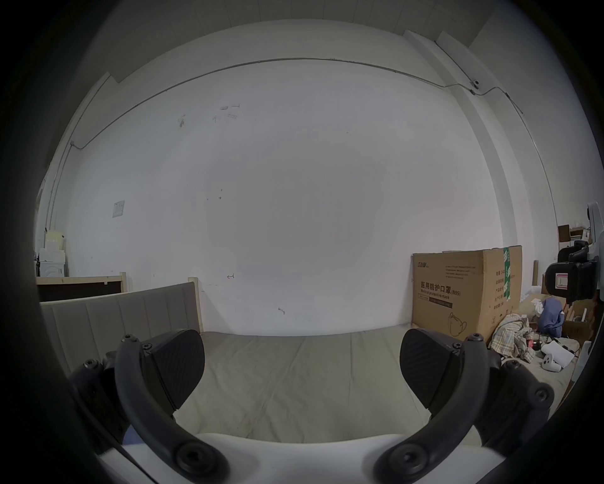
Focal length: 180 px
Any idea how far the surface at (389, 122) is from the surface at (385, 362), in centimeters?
Roughly 173.1 centimeters in a straight line.
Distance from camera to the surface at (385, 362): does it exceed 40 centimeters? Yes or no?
Yes
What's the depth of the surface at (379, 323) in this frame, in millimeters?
Its depth is about 1077 millimeters.
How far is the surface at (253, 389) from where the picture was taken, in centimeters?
50.3 centimeters, roughly.
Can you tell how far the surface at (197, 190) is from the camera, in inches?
It's roughly 45.8 inches from the lens.
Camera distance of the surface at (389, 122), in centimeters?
I'd estimate 120.2 centimeters.
